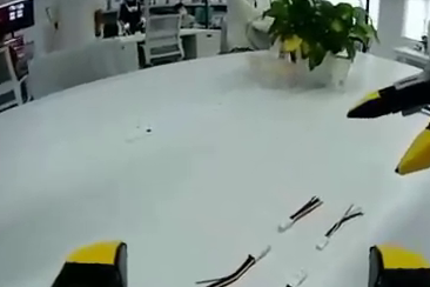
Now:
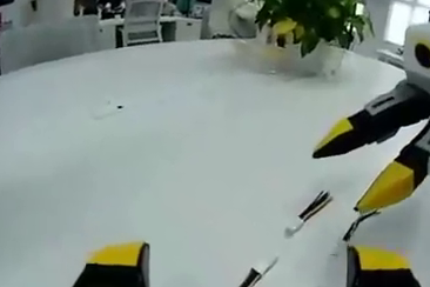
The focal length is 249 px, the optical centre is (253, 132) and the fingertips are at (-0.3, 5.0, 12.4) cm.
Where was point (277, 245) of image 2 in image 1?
[271, 238]
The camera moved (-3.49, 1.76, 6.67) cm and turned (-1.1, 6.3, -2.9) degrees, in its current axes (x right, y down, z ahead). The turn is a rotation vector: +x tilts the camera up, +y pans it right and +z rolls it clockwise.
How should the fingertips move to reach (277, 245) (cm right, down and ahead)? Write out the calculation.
In image 1: (271, 238)
Lens distortion: significant, but it mostly cancels in the depth
Without the rotation = (271, 238) rotated by (1.1, -6.3, 2.9) degrees = (238, 232)
Disparity in x = 238 - 277 = -39 px
Pixels from centre = 238 - 253 = -15 px
Depth = (focal length * move right - pixels from centre * move ahead) / disparity = (249 * (-3.49) - (-15) * 6.67) / (-39) = (-869.01 - (-100.05)) / (-39) = -768.96 / (-39) = 19.7 cm
Right of the camera ~ 2.1 cm
Down from the camera ~ 9.7 cm
From the fingertips = (right, down, depth) - fingertips = (2.1, 9.7, 19.7) - (-0.3, 5.0, 12.4) = (2.4, 4.7, 7.3) cm
Is that point where the fingertips would close? no
